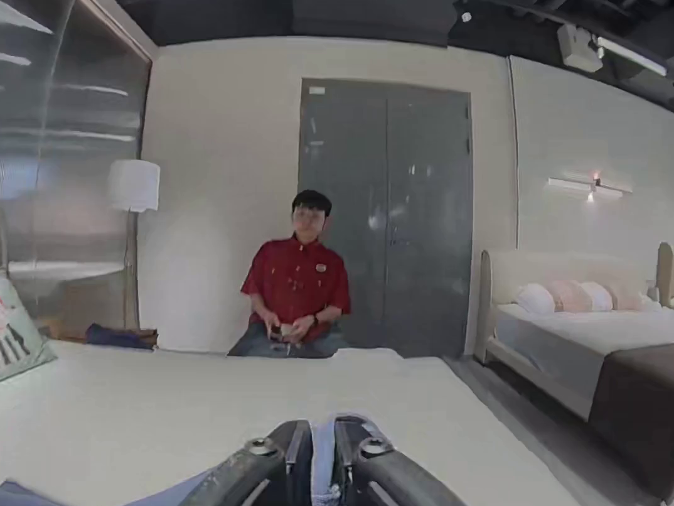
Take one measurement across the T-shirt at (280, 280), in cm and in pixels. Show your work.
True size ~ 53.9 cm
Endpoints: (241, 288), (345, 269)
Size in pixels = sqrt((345 - 241)**2 + (288 - 269)**2) = 106 px
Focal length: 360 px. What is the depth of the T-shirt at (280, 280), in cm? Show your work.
Distance = focal length * true size / size in pixels = 360 * 53.9 / 106 = 183.1 cm
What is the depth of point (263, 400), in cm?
91.9
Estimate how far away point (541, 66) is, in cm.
261.1
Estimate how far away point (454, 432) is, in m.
0.748
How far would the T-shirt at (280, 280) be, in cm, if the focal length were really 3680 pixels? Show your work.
Distance = focal length * true size / size in pixels = 3680 * 53.9 / 106 = 1871.2 cm
